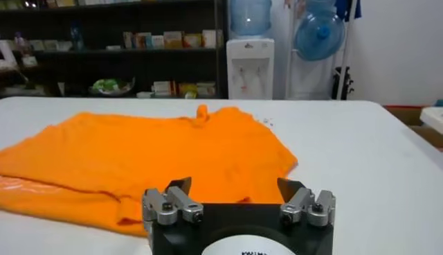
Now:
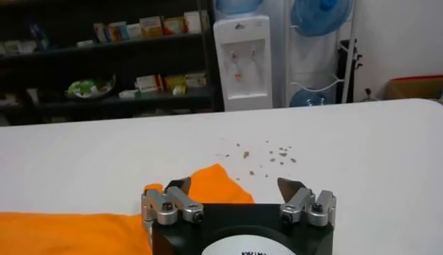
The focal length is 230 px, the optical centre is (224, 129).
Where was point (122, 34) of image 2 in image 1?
[147, 43]
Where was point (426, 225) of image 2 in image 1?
[337, 153]
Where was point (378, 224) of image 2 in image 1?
[311, 152]
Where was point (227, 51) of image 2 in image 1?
[236, 66]
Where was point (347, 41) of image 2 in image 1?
[340, 68]
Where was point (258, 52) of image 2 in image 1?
[263, 69]
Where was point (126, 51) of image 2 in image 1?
[148, 58]
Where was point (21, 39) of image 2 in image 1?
[58, 39]
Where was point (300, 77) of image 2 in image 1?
[298, 95]
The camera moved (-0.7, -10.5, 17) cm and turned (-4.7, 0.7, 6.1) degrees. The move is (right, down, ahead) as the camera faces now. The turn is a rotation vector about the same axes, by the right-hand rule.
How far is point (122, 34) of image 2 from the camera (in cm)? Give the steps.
Match in image 1: (147, 43)
Lens distortion: small
Without the rotation = (147, 43) rotated by (4.7, -0.7, -6.1) degrees = (131, 30)
Parallax in x = 131 - 122 = 9 px, too small to triangulate
Depth ≈ 154.5 cm
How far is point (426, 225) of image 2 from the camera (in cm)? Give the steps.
Match in image 1: (337, 153)
Lens distortion: small
Without the rotation = (337, 153) rotated by (4.7, -0.7, -6.1) degrees = (334, 122)
Parallax in y = 122 - 225 = -103 px
Pixels from centre = 122 - 129 = -7 px
Depth = (focal length · move down - pixels from centre · move ahead) / parallax = (230 · (-10.5) - (-7) · 17) / (-103) = (-2415 - (-119)) / (-103) = -2296 / (-103) = 22.3 cm
